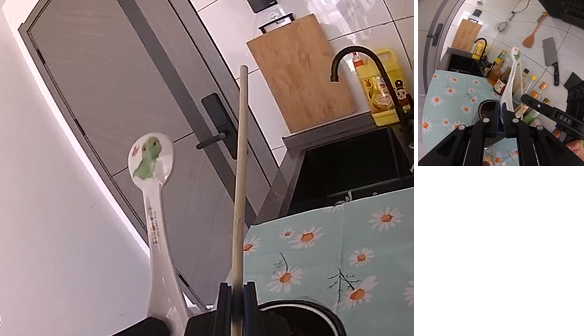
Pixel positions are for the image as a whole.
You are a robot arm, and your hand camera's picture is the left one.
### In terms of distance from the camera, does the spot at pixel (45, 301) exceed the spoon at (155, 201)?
yep

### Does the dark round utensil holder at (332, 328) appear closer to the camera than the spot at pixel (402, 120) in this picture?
yep

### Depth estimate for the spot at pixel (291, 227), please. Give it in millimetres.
Roughly 570 millimetres from the viewpoint.

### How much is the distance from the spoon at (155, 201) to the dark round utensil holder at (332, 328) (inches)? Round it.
Roughly 5 inches in a straight line.

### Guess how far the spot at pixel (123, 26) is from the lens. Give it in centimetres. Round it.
Estimated at 112 centimetres.

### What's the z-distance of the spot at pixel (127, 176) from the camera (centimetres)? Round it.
Close to 150 centimetres.

